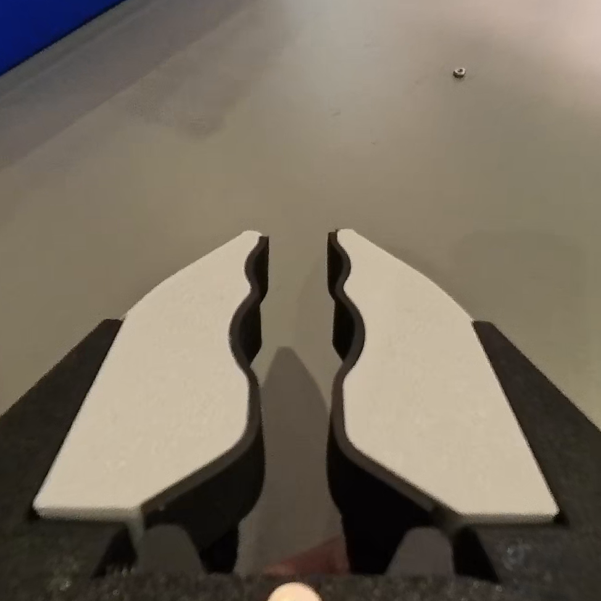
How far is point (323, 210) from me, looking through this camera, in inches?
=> 9 in.
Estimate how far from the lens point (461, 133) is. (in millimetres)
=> 236 mm.
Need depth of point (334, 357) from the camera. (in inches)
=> 7 in.
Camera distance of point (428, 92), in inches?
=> 10 in.
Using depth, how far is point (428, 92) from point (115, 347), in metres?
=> 0.23 m.
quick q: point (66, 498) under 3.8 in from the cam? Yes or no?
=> Yes.
